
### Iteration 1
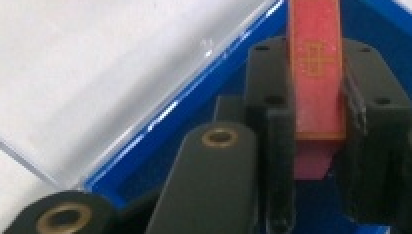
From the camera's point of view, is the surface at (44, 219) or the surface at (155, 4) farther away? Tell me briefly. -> The more distant is the surface at (155, 4).
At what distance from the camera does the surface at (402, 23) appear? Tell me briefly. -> The camera is 16.1 centimetres from the surface at (402, 23).
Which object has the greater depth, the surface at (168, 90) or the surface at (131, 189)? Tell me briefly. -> Farther: the surface at (168, 90)
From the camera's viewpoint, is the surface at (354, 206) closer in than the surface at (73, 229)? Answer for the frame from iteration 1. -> no

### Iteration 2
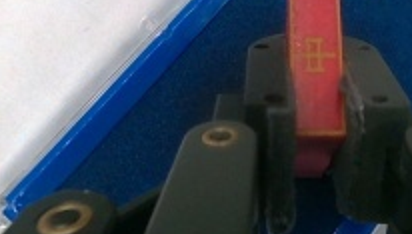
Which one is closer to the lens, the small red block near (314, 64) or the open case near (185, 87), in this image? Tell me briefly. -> Looks like the small red block.
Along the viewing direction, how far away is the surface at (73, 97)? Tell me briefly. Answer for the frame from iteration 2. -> Roughly 15.1 centimetres from the viewpoint.
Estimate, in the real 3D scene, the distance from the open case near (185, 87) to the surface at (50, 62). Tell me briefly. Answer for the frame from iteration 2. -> It's about 5.4 centimetres.
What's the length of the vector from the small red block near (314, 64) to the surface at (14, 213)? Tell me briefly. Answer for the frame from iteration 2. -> Close to 8.7 centimetres.
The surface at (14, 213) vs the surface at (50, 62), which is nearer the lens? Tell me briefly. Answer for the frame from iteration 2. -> The surface at (14, 213), I think.
